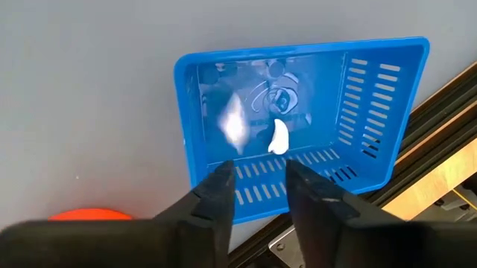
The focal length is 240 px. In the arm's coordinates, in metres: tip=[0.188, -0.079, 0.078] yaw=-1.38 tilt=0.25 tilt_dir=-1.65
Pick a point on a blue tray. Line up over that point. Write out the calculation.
Blue tray: at (373, 112)
Going straight down, the gripper lands at: (221, 112)
Error right in the image ≈ 0.113 m
Error up in the image ≈ 0.002 m
Image right, in the arm's axes = (cos(yaw), sin(yaw)) = (cos(-1.38), sin(-1.38)) = (0.190, -0.982)
Image up, in the arm's axes = (-sin(yaw), cos(yaw)) = (0.982, 0.190)
Move = error right × image right + error up × image up = 0.113 × (0.190, -0.982) + 0.002 × (0.982, 0.190) = (0.023, -0.111) m
New position = tip + move = (0.188, -0.079) + (0.023, -0.111) = (0.211, -0.190) m
Length of the move = √(0.023² + (-0.111)²) = 0.113 m
Lined up already (within 0.02 m)? 0.113 ≥ 0.02, so no
